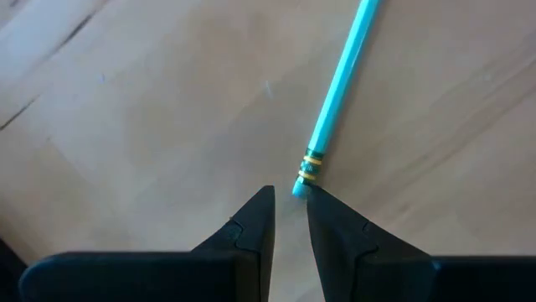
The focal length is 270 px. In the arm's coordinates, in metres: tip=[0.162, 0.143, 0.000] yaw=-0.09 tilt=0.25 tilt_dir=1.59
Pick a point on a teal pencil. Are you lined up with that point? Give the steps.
Teal pencil: pixel (339, 83)
Spot straight below the gripper: (294, 199)
Error right in the image ≈ 0.017 m
Error up in the image ≈ 0.046 m
Image right, in the arm's axes = (cos(yaw), sin(yaw)) = (cos(-0.09), sin(-0.09)) = (0.996, -0.090)
Image up, in the arm's axes = (-sin(yaw), cos(yaw)) = (0.090, 0.996)
Move = error right × image right + error up × image up = 0.017 × (0.996, -0.090) + 0.046 × (0.090, 0.996) = (0.021, 0.044) m
New position = tip + move = (0.162, 0.143) + (0.021, 0.044) = (0.183, 0.187) m
Distance to move = √(0.021² + 0.044²) = 0.049 m
Lined up (within 0.02 m)? 0.049 ≥ 0.02, so no
